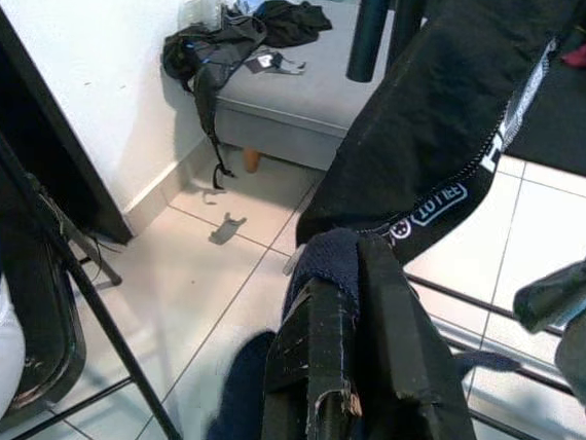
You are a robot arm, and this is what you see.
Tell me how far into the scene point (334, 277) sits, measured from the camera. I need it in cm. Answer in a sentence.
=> Measured from the camera, point (334, 277) is 7.8 centimeters away.
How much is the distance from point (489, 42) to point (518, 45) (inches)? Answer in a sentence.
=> The Euclidean distance from point (489, 42) to point (518, 45) measures 0.5 inches.
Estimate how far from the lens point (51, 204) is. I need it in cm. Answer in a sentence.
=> The z-distance from the camera to point (51, 204) is 64.9 centimeters.
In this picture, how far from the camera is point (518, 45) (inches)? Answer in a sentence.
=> The distance from the camera to point (518, 45) is 7.1 inches.
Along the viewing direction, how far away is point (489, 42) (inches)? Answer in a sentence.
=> Point (489, 42) has a depth from the camera of 7.0 inches.
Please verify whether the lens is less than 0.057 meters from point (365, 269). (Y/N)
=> N
